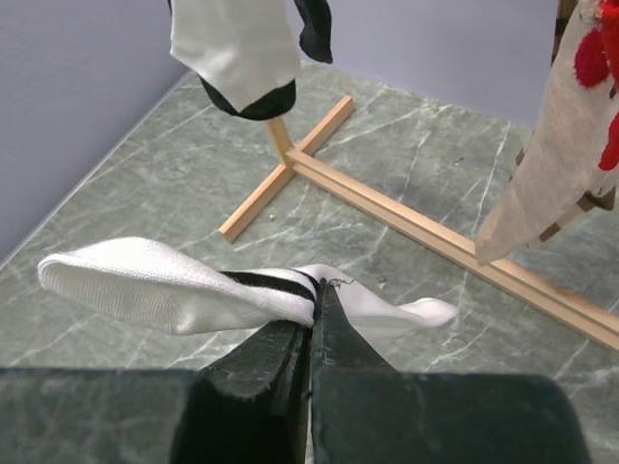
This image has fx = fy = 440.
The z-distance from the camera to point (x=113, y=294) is 10 cm.
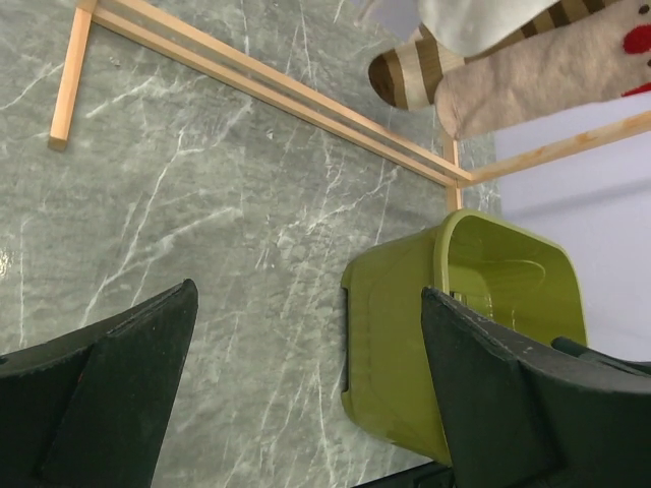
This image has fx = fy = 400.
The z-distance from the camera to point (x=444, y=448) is 36 cm.
